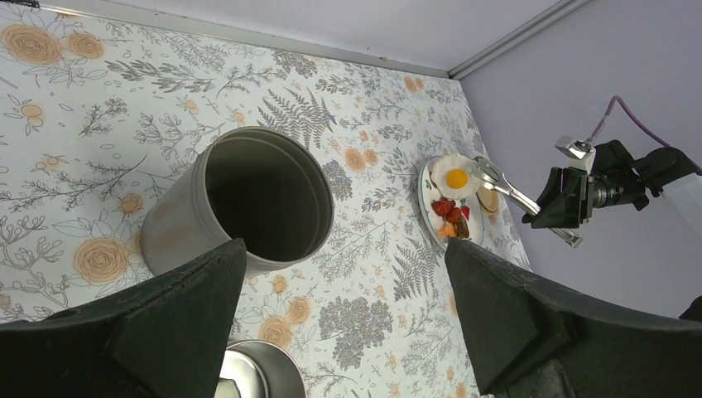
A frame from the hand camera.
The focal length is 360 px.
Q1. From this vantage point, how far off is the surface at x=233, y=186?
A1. Roughly 32.8 centimeters.

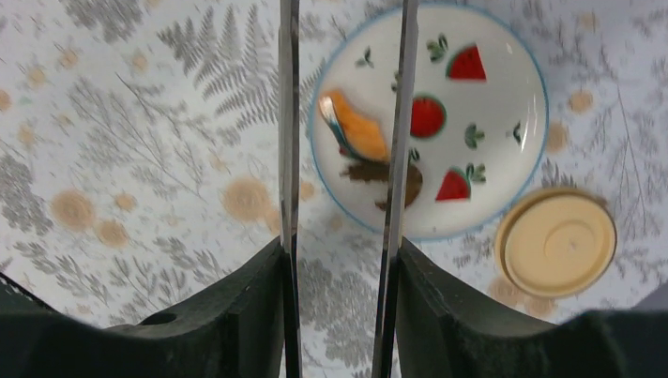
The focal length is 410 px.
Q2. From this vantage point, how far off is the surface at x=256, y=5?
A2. Roughly 34.3 centimeters.

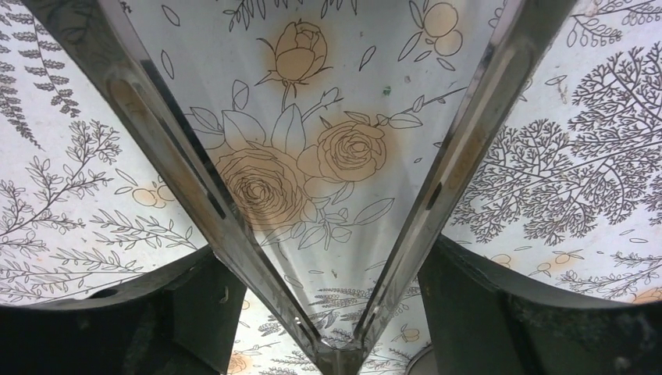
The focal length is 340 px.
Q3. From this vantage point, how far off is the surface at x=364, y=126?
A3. Roughly 12.2 centimeters.

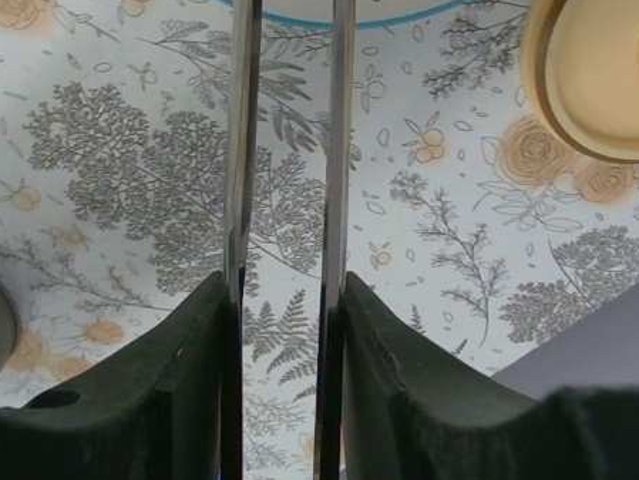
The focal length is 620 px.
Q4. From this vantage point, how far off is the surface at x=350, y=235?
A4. Roughly 31.6 centimeters.

